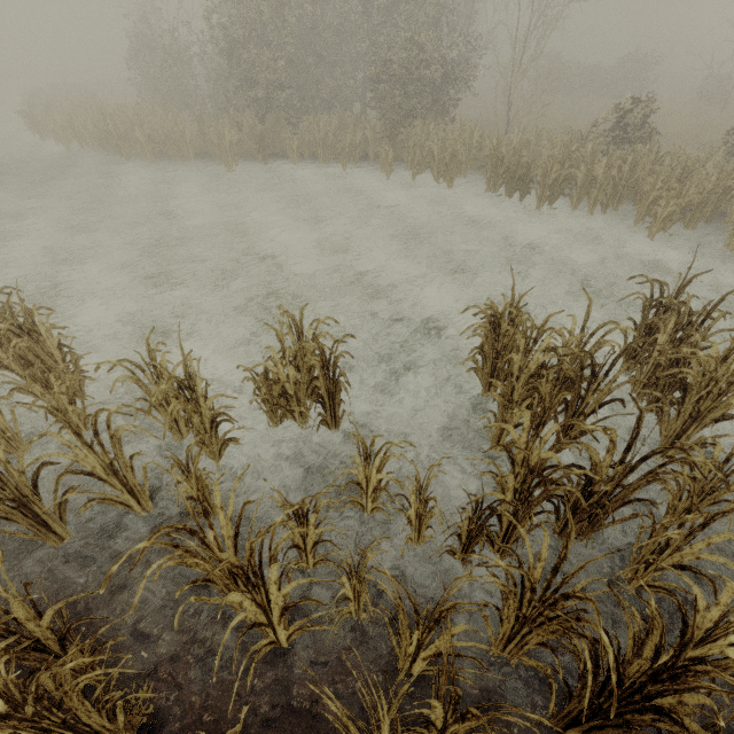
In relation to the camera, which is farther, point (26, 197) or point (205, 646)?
point (26, 197)

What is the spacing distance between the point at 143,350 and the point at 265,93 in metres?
15.4

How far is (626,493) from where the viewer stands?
346cm

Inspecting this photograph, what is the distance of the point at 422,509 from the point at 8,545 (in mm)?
4635

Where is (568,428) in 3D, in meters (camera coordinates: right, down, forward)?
(2.61, 0.79, 4.75)

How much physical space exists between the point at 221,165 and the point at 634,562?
19869 millimetres

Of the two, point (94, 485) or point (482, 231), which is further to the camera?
point (482, 231)

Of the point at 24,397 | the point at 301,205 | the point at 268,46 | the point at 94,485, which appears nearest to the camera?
the point at 94,485

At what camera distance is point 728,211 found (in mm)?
10781

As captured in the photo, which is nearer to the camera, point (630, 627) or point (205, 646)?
point (630, 627)

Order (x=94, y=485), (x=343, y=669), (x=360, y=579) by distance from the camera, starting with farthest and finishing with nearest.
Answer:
(x=94, y=485) → (x=343, y=669) → (x=360, y=579)

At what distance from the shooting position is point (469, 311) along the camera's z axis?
7758 millimetres

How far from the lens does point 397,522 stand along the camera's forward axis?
169 inches

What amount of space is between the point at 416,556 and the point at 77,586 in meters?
3.53

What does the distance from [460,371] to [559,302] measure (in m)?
3.38

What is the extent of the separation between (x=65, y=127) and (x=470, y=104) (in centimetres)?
2844

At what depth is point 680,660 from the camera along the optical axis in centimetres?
184

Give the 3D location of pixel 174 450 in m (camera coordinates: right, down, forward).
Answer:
(-2.68, 1.16, 5.12)

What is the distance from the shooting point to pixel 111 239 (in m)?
10.9

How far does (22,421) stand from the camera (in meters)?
5.55

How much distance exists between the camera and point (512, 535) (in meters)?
3.53

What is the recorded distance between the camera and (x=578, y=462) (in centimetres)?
492

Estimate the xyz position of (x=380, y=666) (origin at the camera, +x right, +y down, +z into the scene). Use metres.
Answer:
(0.12, 2.66, 3.26)
